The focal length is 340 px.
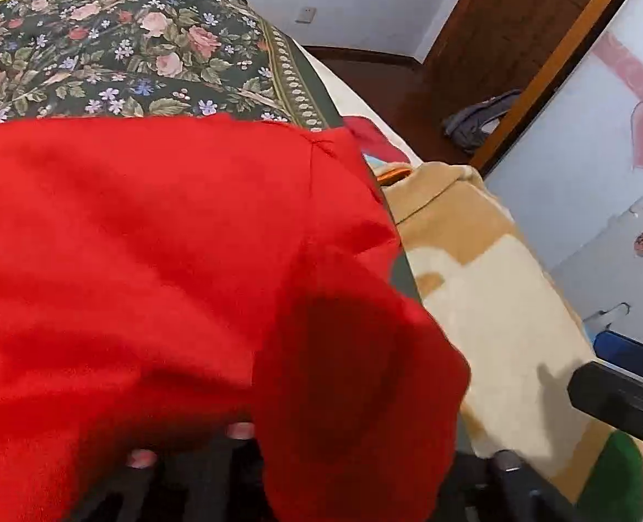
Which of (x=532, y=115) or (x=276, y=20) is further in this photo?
(x=276, y=20)

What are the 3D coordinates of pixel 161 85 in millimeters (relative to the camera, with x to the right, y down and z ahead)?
(-135, -150, 234)

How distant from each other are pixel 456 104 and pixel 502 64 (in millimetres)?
395

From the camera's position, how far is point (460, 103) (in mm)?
1654

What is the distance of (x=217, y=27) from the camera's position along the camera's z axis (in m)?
0.37

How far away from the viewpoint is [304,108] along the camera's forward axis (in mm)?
343

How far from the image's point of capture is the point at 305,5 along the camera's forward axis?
4.111 feet

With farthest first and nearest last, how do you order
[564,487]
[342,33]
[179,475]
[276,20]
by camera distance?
[342,33] > [276,20] > [564,487] > [179,475]

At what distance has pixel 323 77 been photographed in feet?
1.42

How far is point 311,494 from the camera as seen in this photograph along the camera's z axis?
0.175 ft

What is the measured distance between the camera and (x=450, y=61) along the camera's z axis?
5.280 feet

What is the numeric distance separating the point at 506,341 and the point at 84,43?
0.53m

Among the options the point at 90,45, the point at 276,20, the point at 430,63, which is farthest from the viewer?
the point at 430,63

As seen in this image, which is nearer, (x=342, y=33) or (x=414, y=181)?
(x=414, y=181)

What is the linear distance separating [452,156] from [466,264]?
1.31m

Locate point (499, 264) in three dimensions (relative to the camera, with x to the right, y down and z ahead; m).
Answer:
(0.150, 0.001, 0.256)

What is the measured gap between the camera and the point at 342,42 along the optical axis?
1551 mm

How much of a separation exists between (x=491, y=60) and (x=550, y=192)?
1.04 meters

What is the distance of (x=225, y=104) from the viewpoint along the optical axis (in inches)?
10.30

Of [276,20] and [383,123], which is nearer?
[383,123]

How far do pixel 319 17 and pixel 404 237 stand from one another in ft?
5.29

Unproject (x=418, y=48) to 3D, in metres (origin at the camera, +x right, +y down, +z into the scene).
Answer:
(0.608, -1.364, 1.779)

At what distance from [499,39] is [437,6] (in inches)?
19.16
